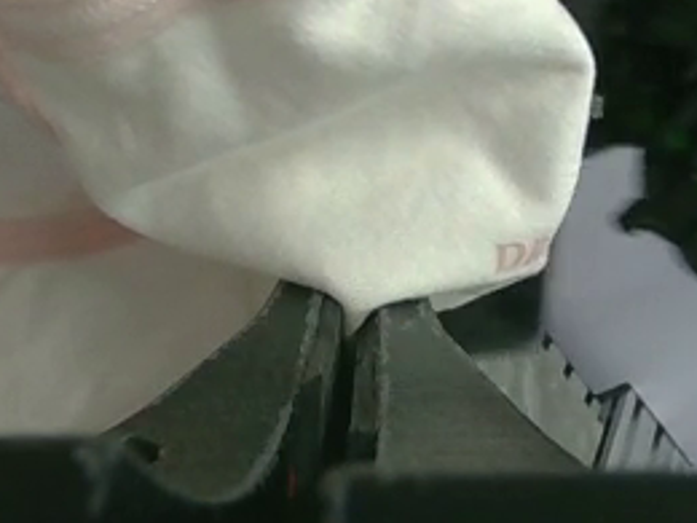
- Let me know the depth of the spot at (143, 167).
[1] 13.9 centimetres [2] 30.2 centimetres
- [1]
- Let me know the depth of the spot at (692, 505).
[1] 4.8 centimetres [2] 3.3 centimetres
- [2]
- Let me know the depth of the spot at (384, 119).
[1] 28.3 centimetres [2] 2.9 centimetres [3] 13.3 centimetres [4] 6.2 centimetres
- [3]
